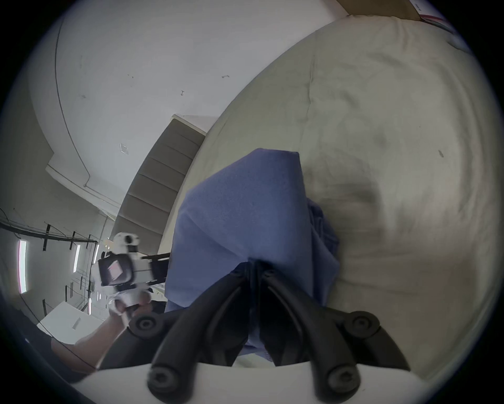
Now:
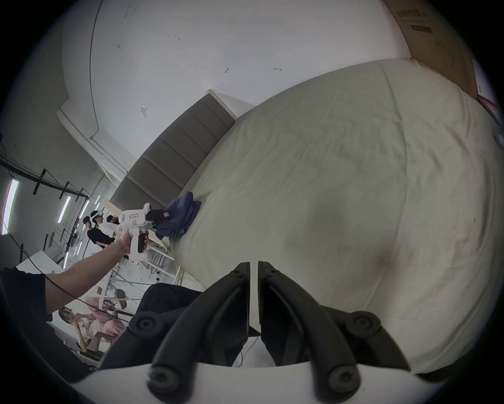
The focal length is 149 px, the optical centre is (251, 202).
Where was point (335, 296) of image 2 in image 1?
hidden
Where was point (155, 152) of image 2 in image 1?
[138, 187]
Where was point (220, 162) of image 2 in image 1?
[190, 181]
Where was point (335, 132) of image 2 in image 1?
[254, 123]
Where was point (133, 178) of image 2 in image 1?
[125, 215]
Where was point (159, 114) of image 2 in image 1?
[139, 149]
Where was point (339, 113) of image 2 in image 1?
[263, 101]
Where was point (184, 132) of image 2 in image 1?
[160, 162]
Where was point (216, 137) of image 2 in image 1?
[190, 157]
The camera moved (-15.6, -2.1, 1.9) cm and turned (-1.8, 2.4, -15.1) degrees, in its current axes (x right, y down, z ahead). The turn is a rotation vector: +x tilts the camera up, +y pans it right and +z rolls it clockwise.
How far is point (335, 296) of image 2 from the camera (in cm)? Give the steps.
Same point in image 1: hidden, so can't triangulate
Depth by eye ≈ 13.6 cm
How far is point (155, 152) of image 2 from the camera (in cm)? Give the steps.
Same point in image 1: (138, 187)
Lens distortion: too large to triangulate
Depth by eye ≈ 75.8 cm
